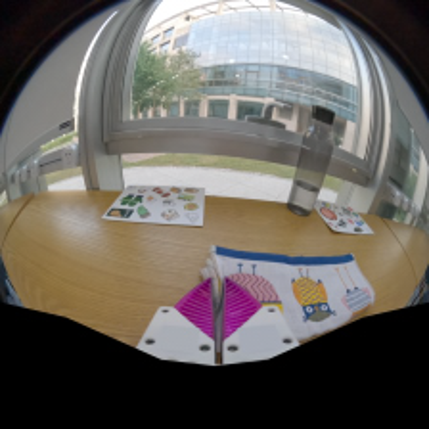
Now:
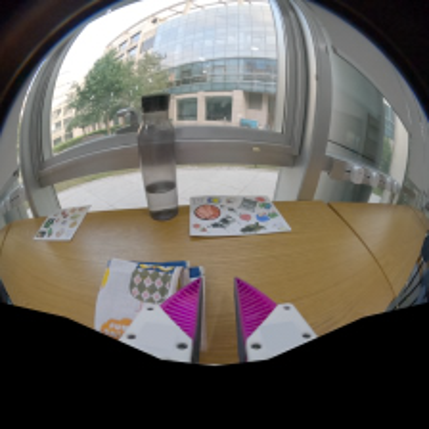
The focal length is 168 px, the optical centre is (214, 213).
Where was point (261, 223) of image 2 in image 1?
[359, 226]
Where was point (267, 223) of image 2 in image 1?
[362, 227]
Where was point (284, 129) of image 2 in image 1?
[366, 157]
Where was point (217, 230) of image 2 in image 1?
[342, 228]
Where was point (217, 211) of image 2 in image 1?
[333, 214]
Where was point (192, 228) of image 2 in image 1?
[330, 225]
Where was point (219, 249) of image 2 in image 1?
[351, 242]
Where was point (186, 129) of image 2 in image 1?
hidden
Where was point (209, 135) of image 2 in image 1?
hidden
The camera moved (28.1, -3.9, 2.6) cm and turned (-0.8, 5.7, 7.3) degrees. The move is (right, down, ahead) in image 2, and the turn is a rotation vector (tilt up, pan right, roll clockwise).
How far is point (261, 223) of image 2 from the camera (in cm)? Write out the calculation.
Same point in image 1: (359, 226)
Lens distortion: too large to triangulate
Estimated depth ≈ 35.0 cm
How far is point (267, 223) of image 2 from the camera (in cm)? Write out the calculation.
Same point in image 1: (362, 227)
Lens distortion: too large to triangulate
Estimated depth ≈ 35.1 cm
